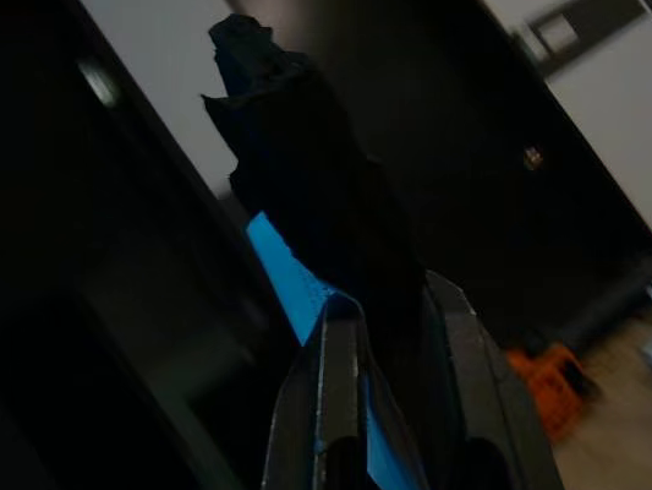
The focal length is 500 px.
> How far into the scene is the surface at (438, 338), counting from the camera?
It's about 8.6 centimeters away.
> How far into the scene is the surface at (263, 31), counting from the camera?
It's about 10.2 centimeters away.
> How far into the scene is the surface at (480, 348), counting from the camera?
It's about 8.0 centimeters away.
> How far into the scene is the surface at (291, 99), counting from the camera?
It's about 8.6 centimeters away.
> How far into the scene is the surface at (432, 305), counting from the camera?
It's about 9.1 centimeters away.
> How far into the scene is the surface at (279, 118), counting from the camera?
It's about 8.5 centimeters away.
